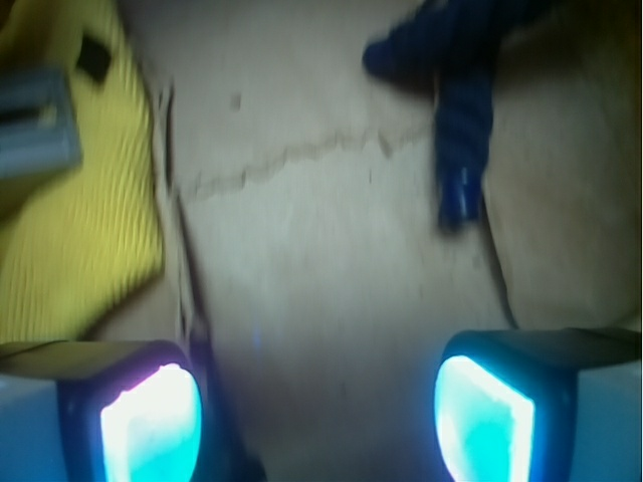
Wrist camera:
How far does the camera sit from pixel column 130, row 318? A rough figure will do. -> approximately 5 in
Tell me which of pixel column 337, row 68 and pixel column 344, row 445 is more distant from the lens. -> pixel column 337, row 68
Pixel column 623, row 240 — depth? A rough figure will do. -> approximately 5 in
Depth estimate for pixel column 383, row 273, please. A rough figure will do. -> approximately 5 in
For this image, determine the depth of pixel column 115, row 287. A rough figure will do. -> approximately 5 in
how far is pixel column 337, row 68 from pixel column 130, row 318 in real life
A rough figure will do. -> approximately 5 in
